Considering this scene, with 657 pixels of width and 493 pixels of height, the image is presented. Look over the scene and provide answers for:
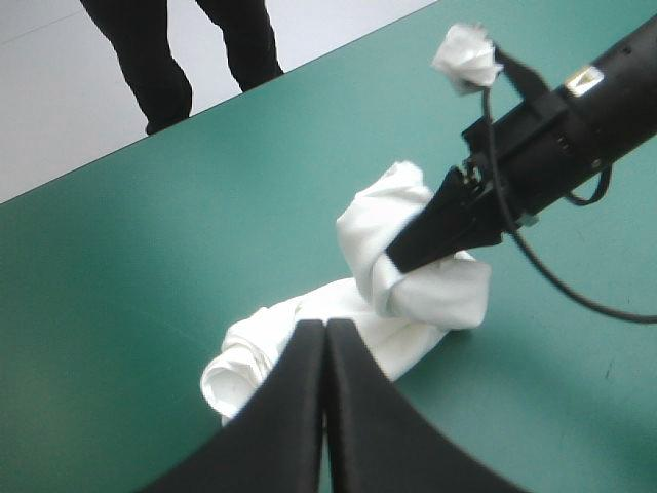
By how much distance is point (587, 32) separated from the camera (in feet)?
2.253

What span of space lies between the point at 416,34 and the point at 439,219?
46.1 cm

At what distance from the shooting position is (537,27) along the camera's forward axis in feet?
2.299

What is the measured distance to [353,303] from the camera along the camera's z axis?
0.450 meters

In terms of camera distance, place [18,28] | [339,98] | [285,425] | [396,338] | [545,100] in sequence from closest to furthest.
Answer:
[285,425]
[545,100]
[396,338]
[339,98]
[18,28]

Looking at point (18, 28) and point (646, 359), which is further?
point (18, 28)

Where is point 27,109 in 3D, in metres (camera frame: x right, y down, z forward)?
(-1.102, -0.415, 1.902)

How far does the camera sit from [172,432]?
46.8 centimetres

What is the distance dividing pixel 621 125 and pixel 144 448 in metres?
0.455

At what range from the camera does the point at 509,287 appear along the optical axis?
51.1 centimetres

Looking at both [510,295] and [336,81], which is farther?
[336,81]

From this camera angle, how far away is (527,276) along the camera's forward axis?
51.4 cm

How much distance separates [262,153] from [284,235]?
0.404 feet

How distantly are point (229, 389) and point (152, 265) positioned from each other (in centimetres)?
22.7

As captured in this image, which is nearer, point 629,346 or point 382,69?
point 629,346

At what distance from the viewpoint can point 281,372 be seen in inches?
3.57

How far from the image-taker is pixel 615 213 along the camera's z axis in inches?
21.38

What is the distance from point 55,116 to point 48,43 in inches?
17.00

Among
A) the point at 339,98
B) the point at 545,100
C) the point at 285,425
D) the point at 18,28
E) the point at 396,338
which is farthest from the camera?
the point at 18,28

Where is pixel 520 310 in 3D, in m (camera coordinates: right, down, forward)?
(0.191, 0.087, 0.497)

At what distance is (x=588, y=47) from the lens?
2.204 feet

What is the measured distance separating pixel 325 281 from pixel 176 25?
69.39 inches

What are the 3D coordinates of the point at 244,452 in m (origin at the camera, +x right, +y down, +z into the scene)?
(-0.010, 0.030, 0.067)
